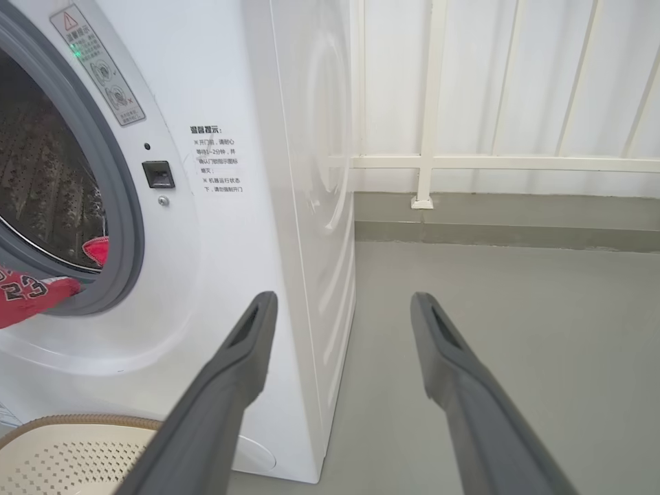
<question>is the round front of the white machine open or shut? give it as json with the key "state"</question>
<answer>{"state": "open"}</answer>
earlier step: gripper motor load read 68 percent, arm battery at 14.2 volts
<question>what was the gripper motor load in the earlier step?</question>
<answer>68 percent</answer>
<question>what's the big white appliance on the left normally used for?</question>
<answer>it's used for washing clothes.</answer>
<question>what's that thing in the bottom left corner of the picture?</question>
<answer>it's a beige basket with lots of small holes in it.</answer>
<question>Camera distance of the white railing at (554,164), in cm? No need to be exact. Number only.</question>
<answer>109</answer>
